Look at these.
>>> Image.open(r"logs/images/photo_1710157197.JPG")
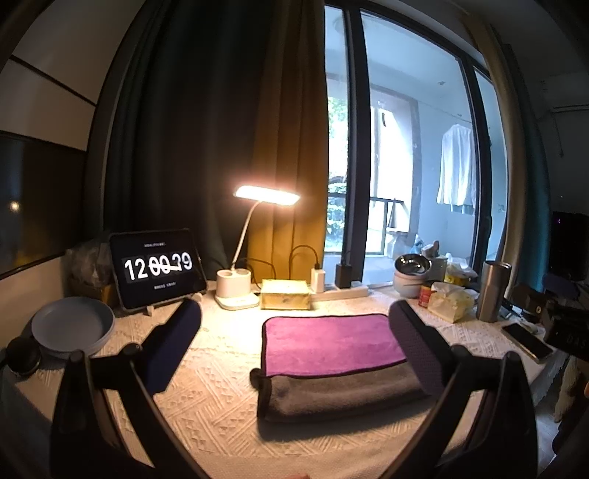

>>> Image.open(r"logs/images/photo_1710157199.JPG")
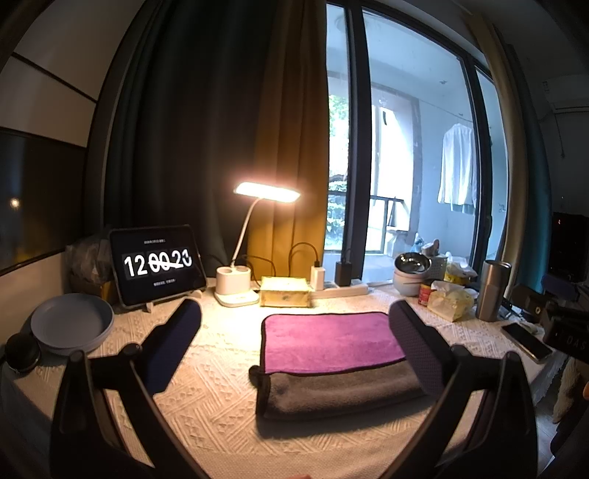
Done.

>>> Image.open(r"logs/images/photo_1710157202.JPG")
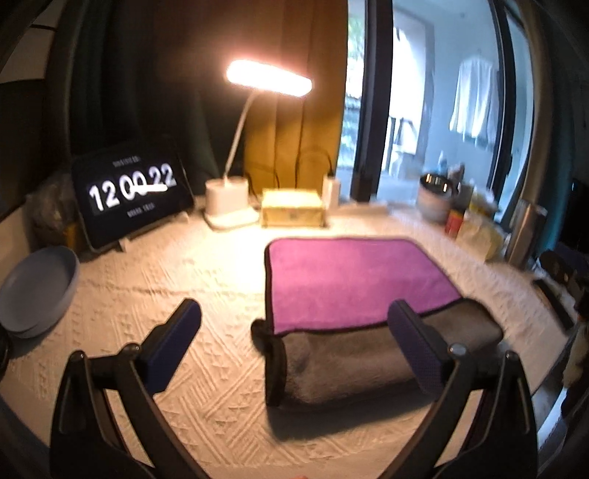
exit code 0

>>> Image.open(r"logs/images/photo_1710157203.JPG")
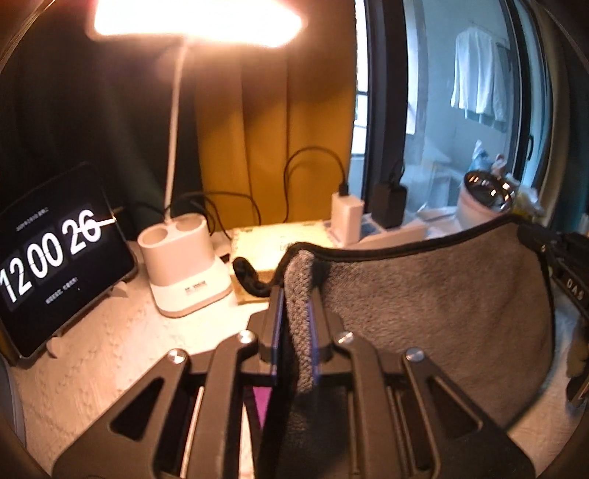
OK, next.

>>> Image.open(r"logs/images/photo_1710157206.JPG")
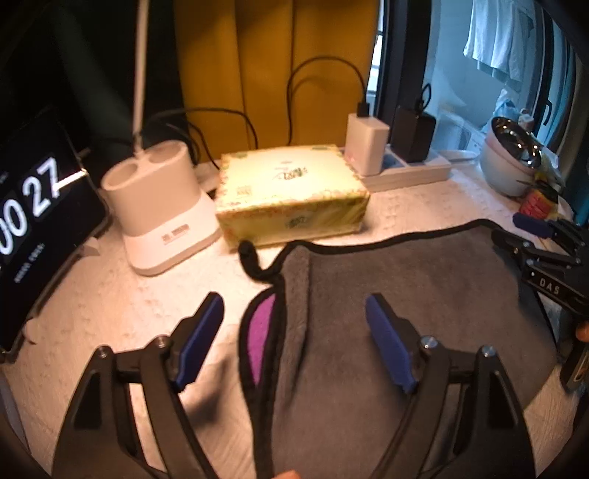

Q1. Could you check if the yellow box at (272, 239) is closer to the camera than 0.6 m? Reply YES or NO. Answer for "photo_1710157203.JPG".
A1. YES.

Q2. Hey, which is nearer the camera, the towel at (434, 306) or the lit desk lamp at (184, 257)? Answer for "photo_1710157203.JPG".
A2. The towel.

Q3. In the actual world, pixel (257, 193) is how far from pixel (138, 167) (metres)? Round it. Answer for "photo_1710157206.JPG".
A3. 0.12 m.

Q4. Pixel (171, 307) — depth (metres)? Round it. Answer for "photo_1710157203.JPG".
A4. 0.22 m.

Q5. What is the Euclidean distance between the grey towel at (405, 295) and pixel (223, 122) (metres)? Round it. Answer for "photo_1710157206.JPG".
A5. 0.26 m.

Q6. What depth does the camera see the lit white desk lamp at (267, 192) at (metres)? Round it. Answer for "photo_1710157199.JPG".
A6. 0.47 m.

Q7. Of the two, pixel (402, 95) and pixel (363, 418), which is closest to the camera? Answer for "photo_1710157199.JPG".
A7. Pixel (363, 418).

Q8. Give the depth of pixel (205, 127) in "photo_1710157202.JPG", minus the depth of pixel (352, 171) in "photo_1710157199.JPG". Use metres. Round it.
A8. -0.35 m.

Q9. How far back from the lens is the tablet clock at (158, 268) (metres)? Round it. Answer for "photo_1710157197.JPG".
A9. 0.48 m.

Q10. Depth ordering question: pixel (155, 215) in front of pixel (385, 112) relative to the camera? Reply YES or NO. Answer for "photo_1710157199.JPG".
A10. YES.

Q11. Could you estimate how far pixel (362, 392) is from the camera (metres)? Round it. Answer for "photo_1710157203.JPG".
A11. 0.05 m.

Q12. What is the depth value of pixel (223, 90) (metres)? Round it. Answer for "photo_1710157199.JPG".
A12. 0.51 m.

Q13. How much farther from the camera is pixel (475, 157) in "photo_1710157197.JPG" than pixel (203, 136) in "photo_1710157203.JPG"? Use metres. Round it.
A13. 0.67 m.

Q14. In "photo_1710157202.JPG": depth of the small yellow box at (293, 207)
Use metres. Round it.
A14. 0.42 m.

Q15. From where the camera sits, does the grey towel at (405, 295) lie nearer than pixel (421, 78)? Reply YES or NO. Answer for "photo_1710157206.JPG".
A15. YES.

